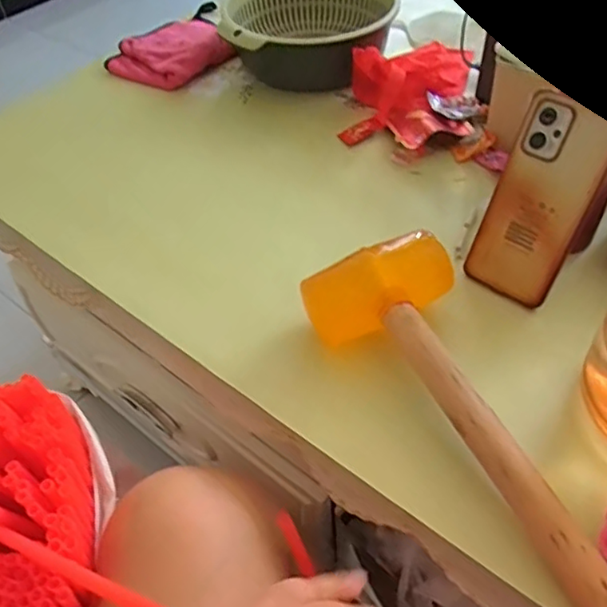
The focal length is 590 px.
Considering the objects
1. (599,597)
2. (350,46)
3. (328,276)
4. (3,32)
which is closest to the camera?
(599,597)

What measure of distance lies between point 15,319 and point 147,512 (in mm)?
1493

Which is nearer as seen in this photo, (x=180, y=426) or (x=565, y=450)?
(x=565, y=450)

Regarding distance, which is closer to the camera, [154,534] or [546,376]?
[154,534]

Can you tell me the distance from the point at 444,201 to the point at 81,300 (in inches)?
14.95

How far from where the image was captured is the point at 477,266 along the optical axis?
52.3 cm

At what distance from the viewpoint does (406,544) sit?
583 millimetres

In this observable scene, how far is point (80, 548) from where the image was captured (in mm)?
382

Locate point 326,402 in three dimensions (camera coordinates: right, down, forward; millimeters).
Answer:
(18, 79, 473)

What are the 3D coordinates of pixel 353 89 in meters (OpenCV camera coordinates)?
(0.064, -0.276, 0.765)

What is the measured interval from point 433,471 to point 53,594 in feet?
0.866

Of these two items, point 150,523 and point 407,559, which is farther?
point 407,559

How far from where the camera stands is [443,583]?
557mm

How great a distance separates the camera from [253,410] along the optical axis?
1.618 ft

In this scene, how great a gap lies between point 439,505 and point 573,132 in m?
0.300

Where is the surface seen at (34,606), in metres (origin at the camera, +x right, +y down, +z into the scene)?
(-0.163, 0.184, 0.359)

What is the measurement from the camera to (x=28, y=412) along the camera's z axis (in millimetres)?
443

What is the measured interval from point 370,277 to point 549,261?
5.97 inches

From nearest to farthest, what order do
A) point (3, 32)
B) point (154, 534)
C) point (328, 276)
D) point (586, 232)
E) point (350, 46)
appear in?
point (154, 534) → point (328, 276) → point (586, 232) → point (350, 46) → point (3, 32)

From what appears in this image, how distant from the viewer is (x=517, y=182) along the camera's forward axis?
49.2cm

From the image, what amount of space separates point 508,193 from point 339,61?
0.347 metres

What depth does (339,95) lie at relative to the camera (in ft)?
2.539

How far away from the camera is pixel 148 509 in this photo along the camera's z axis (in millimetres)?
401
